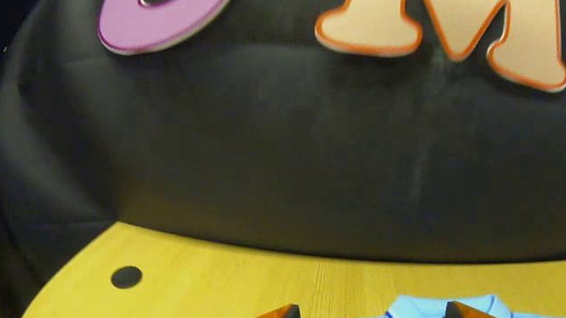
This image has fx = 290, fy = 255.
Distance (the yellow wood-grain table located at (200, 295), the surface at (401, 306)):
10.1 in.
camera depth of the yellow wood-grain table located at (200, 295):
12.6 in.
the surface at (368, 78) → the surface at (496, 139) length:
7.1 in.
